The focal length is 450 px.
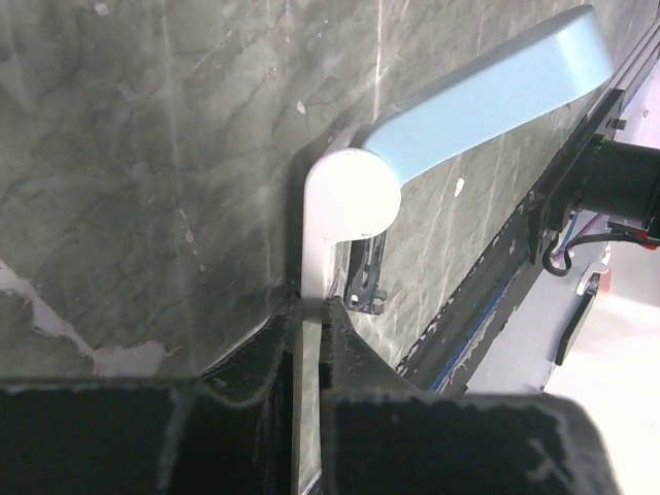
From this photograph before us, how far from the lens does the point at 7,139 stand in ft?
0.265

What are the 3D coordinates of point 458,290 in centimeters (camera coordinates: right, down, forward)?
(8.1, 2.7, 28.1)

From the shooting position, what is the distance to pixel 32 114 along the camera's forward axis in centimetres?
8.2

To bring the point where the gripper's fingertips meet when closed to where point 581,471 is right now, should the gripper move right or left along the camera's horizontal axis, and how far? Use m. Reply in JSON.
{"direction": "right", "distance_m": 0.022}

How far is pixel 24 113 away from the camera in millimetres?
81

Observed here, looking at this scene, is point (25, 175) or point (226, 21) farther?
point (226, 21)

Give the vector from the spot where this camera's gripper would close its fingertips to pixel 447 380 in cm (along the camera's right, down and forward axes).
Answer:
(8.6, 7.4, 16.0)

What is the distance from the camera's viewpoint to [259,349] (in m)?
0.095

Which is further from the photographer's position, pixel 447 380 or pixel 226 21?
pixel 447 380

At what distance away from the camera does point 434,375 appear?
29.2 cm

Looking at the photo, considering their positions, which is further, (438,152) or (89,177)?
(438,152)

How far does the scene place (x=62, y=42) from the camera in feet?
0.270

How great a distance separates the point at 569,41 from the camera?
9.5 centimetres

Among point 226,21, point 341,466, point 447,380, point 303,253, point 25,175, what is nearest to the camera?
point 341,466

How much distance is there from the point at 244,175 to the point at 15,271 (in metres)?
0.059

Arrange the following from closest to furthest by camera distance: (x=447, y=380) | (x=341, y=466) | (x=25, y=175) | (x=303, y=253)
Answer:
(x=341, y=466) → (x=25, y=175) → (x=303, y=253) → (x=447, y=380)

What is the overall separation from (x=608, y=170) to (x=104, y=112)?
392 mm

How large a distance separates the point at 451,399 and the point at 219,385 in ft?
0.168

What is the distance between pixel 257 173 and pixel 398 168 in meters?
0.040

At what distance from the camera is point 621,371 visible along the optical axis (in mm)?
864

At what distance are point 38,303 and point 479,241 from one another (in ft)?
0.804

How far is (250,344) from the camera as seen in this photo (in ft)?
0.322

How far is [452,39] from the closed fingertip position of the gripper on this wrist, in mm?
122

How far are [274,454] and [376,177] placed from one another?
0.251ft

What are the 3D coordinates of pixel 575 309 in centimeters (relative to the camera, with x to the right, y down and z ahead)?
(41.3, 10.5, 73.7)

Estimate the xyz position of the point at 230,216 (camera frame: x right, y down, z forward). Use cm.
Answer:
(-2.8, -0.9, 12.5)

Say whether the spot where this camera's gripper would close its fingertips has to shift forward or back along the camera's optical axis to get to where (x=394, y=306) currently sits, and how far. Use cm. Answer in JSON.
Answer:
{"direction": "forward", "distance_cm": 7.1}
